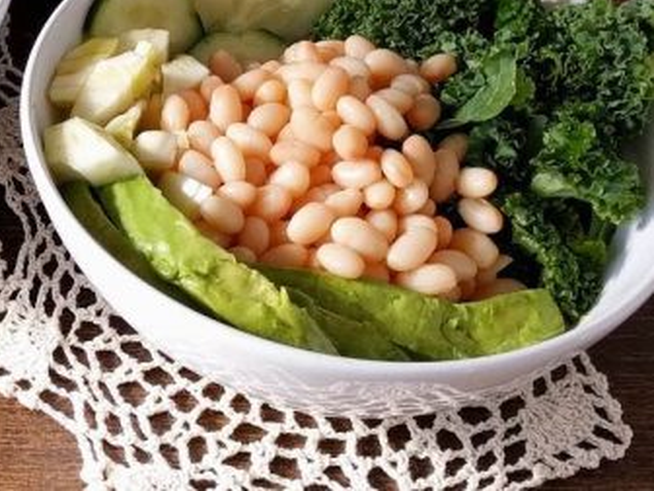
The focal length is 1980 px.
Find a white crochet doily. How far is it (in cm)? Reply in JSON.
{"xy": [236, 427], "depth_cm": 53.7}
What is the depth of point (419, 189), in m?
0.537
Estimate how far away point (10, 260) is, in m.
0.580
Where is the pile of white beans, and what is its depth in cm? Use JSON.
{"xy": [339, 170], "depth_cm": 54.3}
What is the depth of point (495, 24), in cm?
58.3
